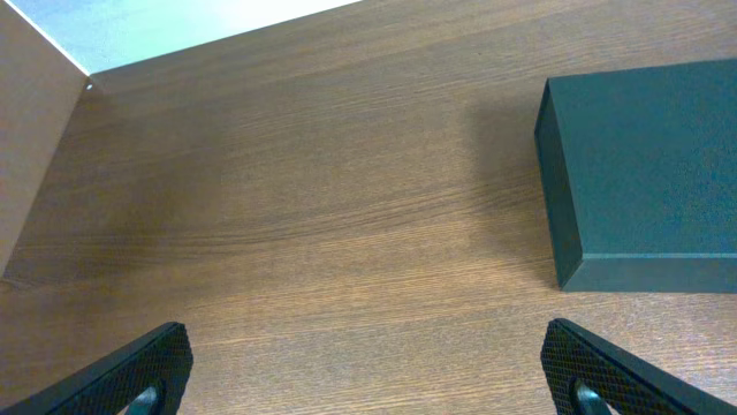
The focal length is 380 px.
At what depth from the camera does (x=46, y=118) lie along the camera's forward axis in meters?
0.61

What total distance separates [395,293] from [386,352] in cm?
5.6

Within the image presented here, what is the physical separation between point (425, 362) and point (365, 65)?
1.327 ft

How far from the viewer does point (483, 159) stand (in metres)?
0.42

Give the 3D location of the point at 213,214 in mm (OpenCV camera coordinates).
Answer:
(-197, 8, 470)

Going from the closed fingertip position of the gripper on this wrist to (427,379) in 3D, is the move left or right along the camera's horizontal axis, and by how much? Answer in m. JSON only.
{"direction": "right", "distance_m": 0.052}

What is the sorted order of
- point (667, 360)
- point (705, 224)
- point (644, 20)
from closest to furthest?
1. point (705, 224)
2. point (667, 360)
3. point (644, 20)

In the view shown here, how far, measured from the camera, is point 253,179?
18.98 inches

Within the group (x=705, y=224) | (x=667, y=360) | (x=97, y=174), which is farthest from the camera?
(x=97, y=174)

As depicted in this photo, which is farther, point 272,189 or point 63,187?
point 63,187

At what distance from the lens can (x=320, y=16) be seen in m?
0.62

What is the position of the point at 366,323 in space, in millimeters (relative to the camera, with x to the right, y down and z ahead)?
(-3, 111, 363)

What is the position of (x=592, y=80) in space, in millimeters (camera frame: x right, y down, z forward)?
(203, -117, 338)

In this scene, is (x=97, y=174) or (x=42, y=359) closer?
(x=42, y=359)

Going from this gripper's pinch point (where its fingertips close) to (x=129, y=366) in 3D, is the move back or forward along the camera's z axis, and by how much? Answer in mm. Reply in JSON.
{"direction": "back", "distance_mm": 24}

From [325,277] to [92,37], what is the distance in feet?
2.01

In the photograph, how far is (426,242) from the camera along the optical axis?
0.39 m

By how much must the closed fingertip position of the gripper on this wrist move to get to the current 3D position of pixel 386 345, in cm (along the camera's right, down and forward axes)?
(1.6, 9.4, 25.4)

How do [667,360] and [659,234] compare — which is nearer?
[659,234]

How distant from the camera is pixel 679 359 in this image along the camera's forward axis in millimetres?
295

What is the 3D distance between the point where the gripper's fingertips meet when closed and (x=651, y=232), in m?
0.26

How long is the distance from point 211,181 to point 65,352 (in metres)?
0.25

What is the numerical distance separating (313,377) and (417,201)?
0.21m

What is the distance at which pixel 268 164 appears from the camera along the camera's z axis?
19.28 inches

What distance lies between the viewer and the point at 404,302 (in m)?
0.36

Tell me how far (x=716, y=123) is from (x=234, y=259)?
1.539 ft

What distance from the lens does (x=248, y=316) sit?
0.39 metres
